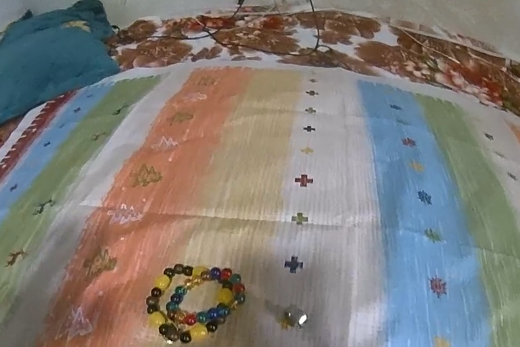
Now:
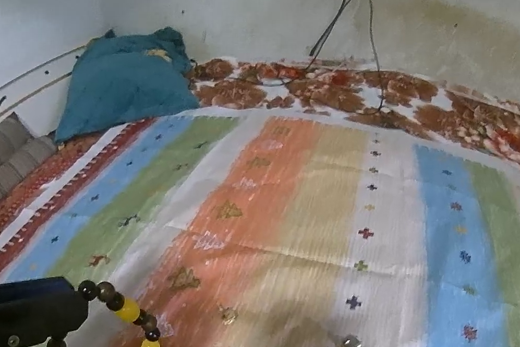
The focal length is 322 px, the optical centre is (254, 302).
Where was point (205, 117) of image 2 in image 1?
[125, 80]
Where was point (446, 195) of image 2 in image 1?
[396, 130]
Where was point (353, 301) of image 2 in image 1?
[293, 262]
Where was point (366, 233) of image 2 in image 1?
[304, 180]
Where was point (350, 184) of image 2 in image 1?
[283, 127]
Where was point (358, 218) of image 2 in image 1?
[294, 164]
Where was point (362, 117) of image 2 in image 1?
[296, 58]
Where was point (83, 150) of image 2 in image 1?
[3, 139]
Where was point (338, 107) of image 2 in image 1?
[270, 51]
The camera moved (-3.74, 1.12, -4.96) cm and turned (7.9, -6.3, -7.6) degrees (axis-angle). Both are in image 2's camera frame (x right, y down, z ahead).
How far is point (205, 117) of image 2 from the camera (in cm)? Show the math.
In image 1: (125, 80)
Lens distortion: too large to triangulate
Depth ≈ 66.5 cm
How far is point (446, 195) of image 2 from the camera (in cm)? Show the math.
In image 1: (396, 130)
Lens distortion: too large to triangulate
Depth ≈ 43.7 cm
